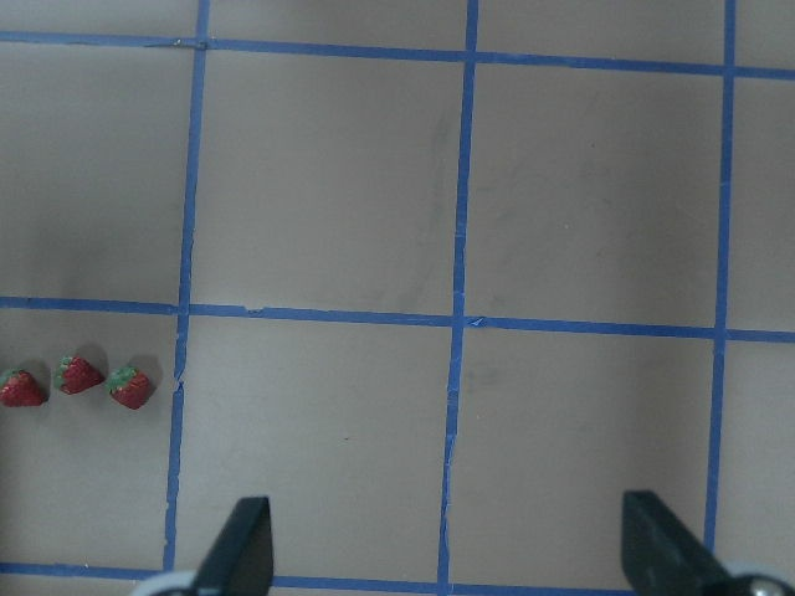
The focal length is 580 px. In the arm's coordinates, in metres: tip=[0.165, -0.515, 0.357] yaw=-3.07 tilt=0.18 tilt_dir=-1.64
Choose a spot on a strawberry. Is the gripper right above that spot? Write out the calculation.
Strawberry: pixel (76, 375)
Going straight down, the gripper lands at: (408, 394)
Gap right in the image ≈ -0.279 m
Gap up in the image ≈ 0.024 m
Image right, in the arm's axes = (cos(yaw), sin(yaw)) = (cos(-3.07), sin(-3.07)) = (-0.997, -0.072)
Image up, in the arm's axes = (-sin(yaw), cos(yaw)) = (0.072, -0.997)
Move = gap right · image right + gap up · image up = -0.279 · (-0.997, -0.072) + 0.024 · (0.072, -0.997) = (0.280, -0.004) m
New position = tip + move = (0.165, -0.515) + (0.280, -0.004) = (0.445, -0.519) m
Distance to move = √(0.280² + (-0.004)²) = 0.280 m
Lined up (within 0.02 m)? 0.280 ≥ 0.02, so no
